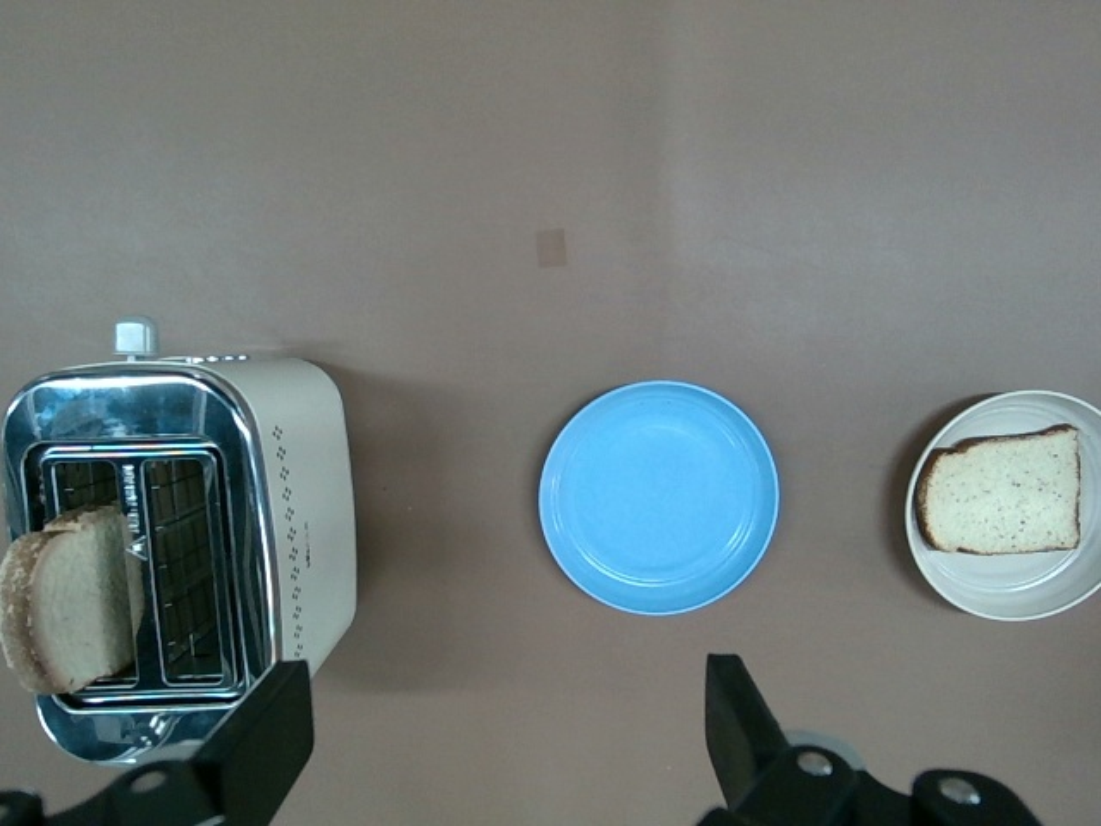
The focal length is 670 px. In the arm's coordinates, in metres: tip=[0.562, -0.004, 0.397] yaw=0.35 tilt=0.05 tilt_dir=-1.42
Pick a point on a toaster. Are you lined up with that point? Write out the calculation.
Toaster: pixel (260, 518)
Going straight down, the gripper lands at: (548, 430)
Offset right in the picture: about -0.167 m
Offset up in the picture: about -0.023 m
Picture right, in the arm's axes = (cos(yaw), sin(yaw)) = (cos(0.35), sin(0.35)) = (0.939, 0.343)
Picture up, in the arm's axes = (-sin(yaw), cos(yaw)) = (-0.343, 0.939)
Move = offset right * picture right + offset up * picture up = -0.167 * (0.939, 0.343) + (-0.023) * (-0.343, 0.939) = (-0.149, -0.079) m
Goal = tip + move = (0.562, -0.004) + (-0.149, -0.079) = (0.413, -0.083) m
Length of the move = sqrt((-0.149)^2 + (-0.079)^2) = 0.169 m
Lined up (within 0.02 m)? 0.169 >= 0.02, so no
